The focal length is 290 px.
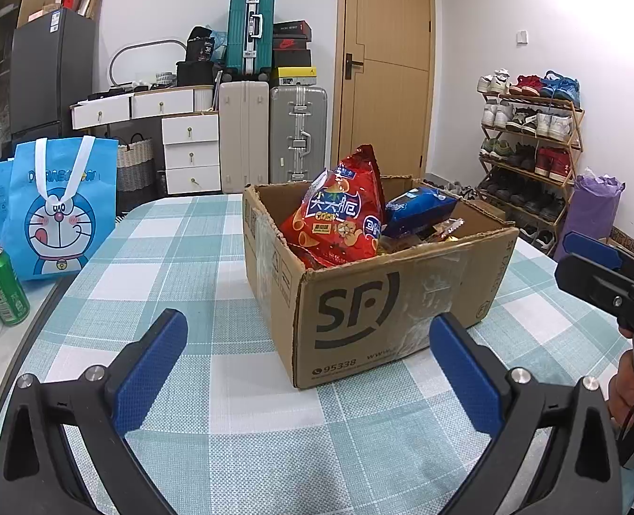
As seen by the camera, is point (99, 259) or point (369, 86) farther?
point (369, 86)

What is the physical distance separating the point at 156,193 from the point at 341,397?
220.2cm

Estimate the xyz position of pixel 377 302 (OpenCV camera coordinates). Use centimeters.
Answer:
(4.1, 3.1, 19.2)

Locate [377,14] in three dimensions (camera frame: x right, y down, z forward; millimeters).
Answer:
(670, -2527, 2211)

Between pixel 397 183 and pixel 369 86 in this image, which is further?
pixel 369 86

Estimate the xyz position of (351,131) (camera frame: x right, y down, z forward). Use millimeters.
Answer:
(370, -1317, 2849)

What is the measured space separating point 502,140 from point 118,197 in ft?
9.669

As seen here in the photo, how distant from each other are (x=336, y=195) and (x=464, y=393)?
0.179 metres

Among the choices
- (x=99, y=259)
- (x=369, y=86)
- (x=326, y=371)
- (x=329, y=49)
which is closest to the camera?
(x=326, y=371)

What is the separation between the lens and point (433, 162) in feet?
10.485

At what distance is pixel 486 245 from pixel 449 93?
3282mm

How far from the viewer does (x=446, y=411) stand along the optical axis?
208 millimetres

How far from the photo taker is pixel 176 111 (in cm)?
157.5

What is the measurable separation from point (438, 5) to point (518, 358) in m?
3.818

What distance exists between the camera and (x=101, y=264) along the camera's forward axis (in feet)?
1.168

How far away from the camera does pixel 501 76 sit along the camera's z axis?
1520 millimetres

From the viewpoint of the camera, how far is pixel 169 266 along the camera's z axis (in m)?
0.377

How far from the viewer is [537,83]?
125.9cm

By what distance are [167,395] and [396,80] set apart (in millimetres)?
3333

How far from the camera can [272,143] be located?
1800 millimetres

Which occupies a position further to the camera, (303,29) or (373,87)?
(373,87)

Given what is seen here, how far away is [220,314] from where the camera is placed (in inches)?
12.07

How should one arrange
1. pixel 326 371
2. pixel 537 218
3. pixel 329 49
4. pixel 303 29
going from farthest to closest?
1. pixel 329 49
2. pixel 303 29
3. pixel 537 218
4. pixel 326 371
